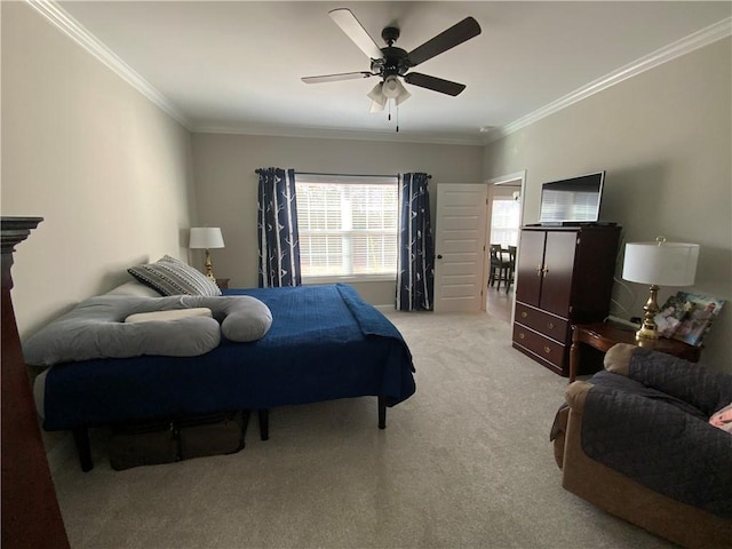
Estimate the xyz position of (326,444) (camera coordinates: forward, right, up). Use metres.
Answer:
(1.92, -0.24, -1.03)

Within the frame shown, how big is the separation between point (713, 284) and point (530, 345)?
141 centimetres

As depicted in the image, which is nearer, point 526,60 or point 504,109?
point 526,60

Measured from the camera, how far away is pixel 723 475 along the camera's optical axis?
1.11m

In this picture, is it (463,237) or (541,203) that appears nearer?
(541,203)

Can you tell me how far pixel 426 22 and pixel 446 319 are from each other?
11.2 feet

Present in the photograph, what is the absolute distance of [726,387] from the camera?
1.49m

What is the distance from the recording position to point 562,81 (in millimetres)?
2740

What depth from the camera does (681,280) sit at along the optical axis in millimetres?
1948

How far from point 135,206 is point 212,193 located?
1.53 m

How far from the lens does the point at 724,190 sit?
201 cm

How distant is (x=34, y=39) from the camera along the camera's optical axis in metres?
1.67

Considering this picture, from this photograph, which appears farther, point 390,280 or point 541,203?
point 390,280

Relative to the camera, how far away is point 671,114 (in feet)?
7.44

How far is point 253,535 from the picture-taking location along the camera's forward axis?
4.47 feet

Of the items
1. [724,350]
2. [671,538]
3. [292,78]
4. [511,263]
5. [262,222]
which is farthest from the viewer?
[511,263]

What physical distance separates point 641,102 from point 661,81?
163mm

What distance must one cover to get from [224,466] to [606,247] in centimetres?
319

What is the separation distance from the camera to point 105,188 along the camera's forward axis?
226 centimetres

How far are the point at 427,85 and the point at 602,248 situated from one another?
1939mm

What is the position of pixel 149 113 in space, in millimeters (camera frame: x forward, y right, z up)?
(2922, -2007, 1488)

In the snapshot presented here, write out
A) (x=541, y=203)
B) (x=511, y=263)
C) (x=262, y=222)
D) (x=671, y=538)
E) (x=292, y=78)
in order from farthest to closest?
1. (x=511, y=263)
2. (x=262, y=222)
3. (x=541, y=203)
4. (x=292, y=78)
5. (x=671, y=538)

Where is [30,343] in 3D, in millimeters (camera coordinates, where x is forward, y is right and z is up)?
(1477, -1571, -324)
